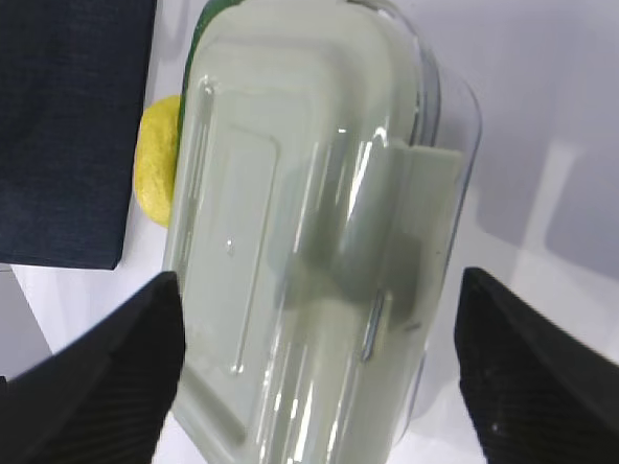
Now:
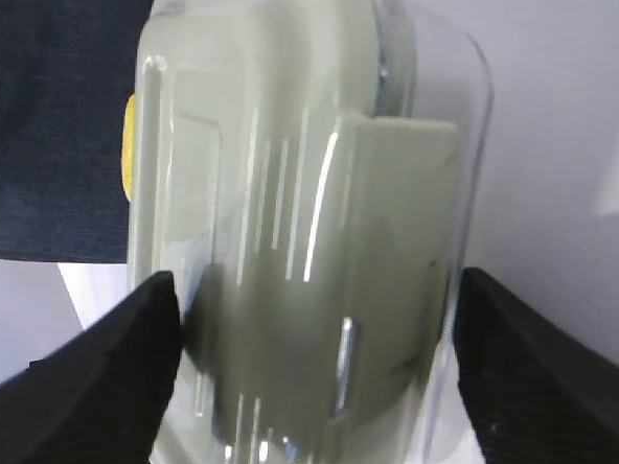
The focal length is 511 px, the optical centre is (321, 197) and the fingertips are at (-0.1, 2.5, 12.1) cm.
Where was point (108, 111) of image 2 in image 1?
[105, 125]
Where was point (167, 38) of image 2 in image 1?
[225, 63]
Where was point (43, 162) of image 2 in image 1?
[42, 169]
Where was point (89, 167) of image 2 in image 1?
[84, 176]
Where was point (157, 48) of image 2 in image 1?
[213, 70]
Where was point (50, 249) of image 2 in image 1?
[38, 252]
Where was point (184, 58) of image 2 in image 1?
[244, 83]
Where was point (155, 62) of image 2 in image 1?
[209, 82]
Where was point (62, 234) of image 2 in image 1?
[51, 238]
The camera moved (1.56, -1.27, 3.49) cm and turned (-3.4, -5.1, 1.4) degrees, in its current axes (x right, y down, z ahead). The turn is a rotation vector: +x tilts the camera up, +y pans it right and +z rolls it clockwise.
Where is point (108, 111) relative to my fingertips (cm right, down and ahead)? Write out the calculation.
Same point in image 1: (105, 125)
Lens distortion: small
With the camera's turn undone = (105, 125) rotated by (3.4, 5.1, -1.4) degrees = (153, 101)
Parallax in x = 153 − 108 = 45 px
Pixels from centre = 153 − 321 = -168 px
Depth = (focal length × move right − pixels from centre × move ahead) / parallax = (511 × 1.56 − (-168) × 3.49) / 45 = (797.16 − (-586.32)) / 45 = 1383.48 / 45 = 30.7 cm
Right of the camera = (x − centre x) × depth / focal length = (108 − 321) × 30.7 / 511 = -12.8 cm
Down from the camera = (y − centre y) × depth / focal length = (111 − 197) × 30.7 / 511 = -5.2 cm
From the fingertips = (right, down, depth) − fingertips = (-12.8, -5.2, 30.7) − (-0.1, 2.5, 12.1) = (-12.7, -7.7, 18.6) cm
Is that point where the fingertips would close? no
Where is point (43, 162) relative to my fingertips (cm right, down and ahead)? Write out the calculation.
Same point in image 1: (42, 169)
Lens distortion: small
With the camera's turn undone = (42, 169) rotated by (3.4, 5.1, -1.4) degrees = (96, 146)
Parallax in x = 96 − 43 = 53 px
Pixels from centre = 96 − 321 = -225 px
Depth = (focal length × move right − pixels from centre × move ahead) / parallax = (511 × 1.56 − (-225) × 3.49) / 53 = (797.16 − (-785.25)) / 53 = 1582.41 / 53 = 29.9 cm
Right of the camera ≈ -16.1 cm
Down from the camera ≈ -2.0 cm
From the fingertips = (right, down, depth) − fingertips = (-16.1, -2.0, 29.9) − (-0.1, 2.5, 12.1) = (-16.0, -4.5, 17.8) cm
Is that point where the fingertips would close? no
